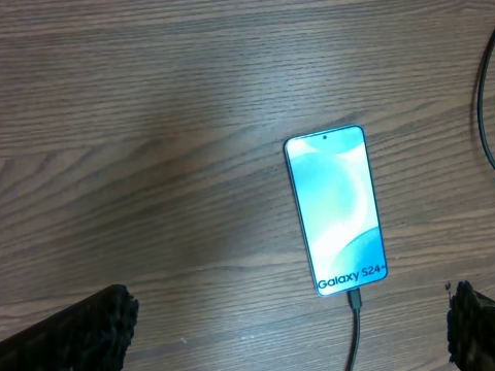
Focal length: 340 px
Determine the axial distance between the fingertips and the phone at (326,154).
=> approx. 21.7 centimetres
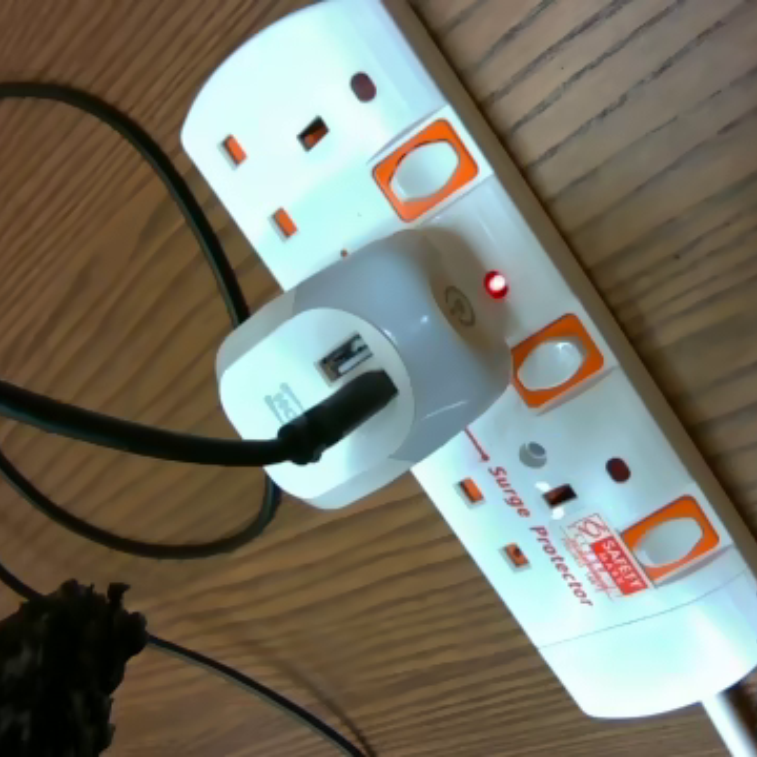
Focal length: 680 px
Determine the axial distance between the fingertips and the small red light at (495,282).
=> approx. 8.4 centimetres
